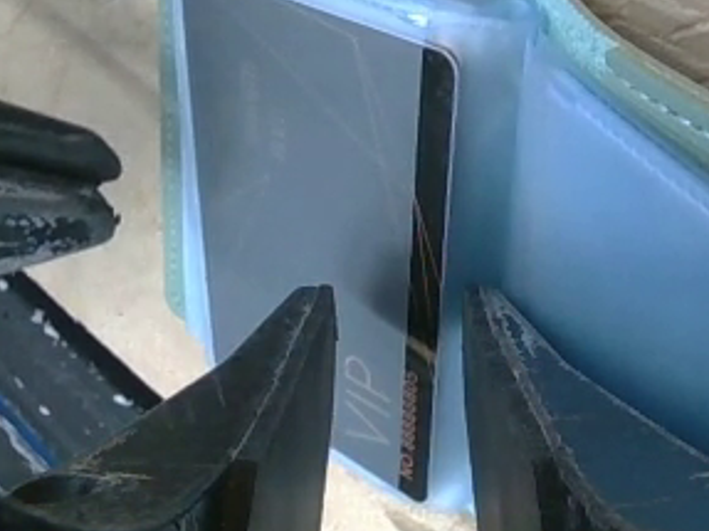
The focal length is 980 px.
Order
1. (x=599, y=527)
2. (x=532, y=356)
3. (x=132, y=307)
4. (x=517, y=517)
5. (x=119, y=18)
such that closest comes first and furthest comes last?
(x=599, y=527)
(x=517, y=517)
(x=532, y=356)
(x=119, y=18)
(x=132, y=307)

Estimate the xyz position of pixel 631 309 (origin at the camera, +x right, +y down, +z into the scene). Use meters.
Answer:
(0.037, 0.006, 0.130)

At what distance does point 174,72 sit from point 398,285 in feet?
0.207

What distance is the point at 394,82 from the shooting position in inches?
5.38

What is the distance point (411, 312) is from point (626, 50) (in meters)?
0.055

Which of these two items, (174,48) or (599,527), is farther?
(174,48)

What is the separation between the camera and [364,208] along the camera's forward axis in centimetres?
15.2

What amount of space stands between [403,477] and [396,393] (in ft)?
0.059

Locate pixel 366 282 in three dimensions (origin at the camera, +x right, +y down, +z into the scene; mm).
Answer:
(2, 3, 159)

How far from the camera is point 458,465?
17.2 cm

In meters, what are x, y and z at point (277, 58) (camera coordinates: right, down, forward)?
(-0.012, -0.033, 0.152)

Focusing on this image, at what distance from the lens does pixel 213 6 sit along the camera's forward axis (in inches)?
6.23

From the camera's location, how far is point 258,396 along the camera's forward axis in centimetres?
9.9

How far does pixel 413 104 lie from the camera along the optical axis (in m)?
0.136

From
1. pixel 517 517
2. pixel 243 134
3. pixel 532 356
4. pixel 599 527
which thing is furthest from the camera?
pixel 243 134

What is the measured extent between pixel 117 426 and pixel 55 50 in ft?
0.365

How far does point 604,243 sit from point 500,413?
3.8cm

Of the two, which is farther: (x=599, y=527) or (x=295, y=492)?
(x=295, y=492)

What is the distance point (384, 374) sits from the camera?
165 millimetres

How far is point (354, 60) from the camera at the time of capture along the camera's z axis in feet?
0.460

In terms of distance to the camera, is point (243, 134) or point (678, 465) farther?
point (243, 134)

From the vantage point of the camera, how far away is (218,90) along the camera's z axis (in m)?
0.166
